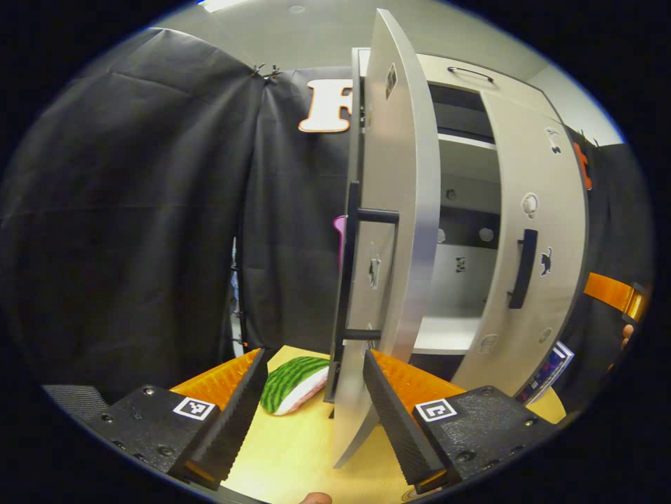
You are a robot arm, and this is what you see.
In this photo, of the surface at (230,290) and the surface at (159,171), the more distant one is the surface at (230,290).
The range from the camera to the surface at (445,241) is 60 cm.
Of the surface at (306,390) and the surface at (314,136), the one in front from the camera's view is the surface at (306,390).
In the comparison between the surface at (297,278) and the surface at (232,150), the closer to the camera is the surface at (232,150).
